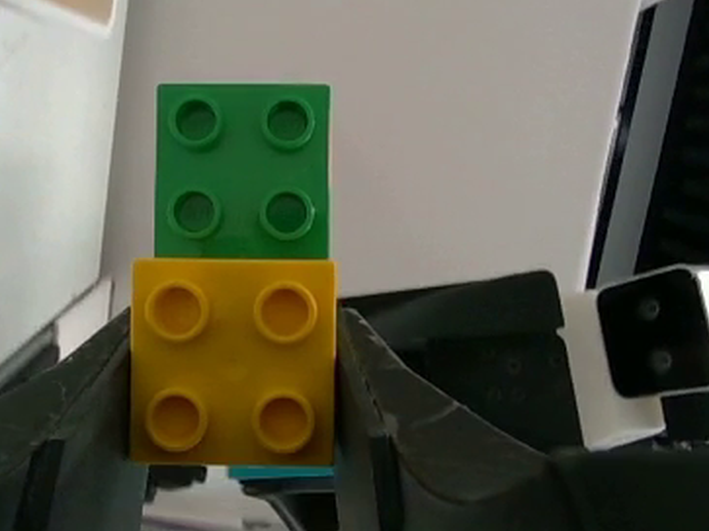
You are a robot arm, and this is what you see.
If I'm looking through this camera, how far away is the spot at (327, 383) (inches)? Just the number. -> 4.8
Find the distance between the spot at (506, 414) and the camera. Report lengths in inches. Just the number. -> 10.5
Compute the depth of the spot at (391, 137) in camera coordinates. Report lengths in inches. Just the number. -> 33.0
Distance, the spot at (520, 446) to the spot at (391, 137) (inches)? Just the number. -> 30.5
